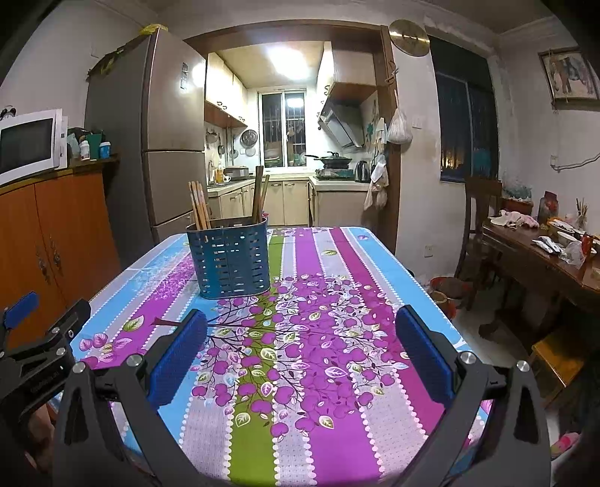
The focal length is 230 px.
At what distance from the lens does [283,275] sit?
51.5 cm

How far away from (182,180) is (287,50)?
2.063m

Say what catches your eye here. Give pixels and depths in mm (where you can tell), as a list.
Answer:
- holder (231, 259): 403 mm
- dark wooden side table (544, 262)

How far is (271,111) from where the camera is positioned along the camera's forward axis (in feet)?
10.880

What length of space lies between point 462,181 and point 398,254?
833 millimetres

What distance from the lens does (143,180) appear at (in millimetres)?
844

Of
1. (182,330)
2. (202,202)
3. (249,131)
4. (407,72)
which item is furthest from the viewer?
(249,131)

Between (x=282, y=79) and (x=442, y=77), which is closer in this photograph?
(x=442, y=77)

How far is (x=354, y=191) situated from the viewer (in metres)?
1.782

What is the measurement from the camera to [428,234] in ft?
5.312

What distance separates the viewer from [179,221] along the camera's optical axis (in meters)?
1.082

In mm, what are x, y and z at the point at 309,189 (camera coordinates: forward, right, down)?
(2769, 95, -711)

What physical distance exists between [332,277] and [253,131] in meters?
3.518

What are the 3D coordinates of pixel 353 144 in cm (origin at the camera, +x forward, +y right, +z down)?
(232.2, 57.1, -114.7)

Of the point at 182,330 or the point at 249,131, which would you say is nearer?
the point at 182,330

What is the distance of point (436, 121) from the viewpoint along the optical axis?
4.311 feet

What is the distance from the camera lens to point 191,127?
1.108m

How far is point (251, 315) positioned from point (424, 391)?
29.8 centimetres
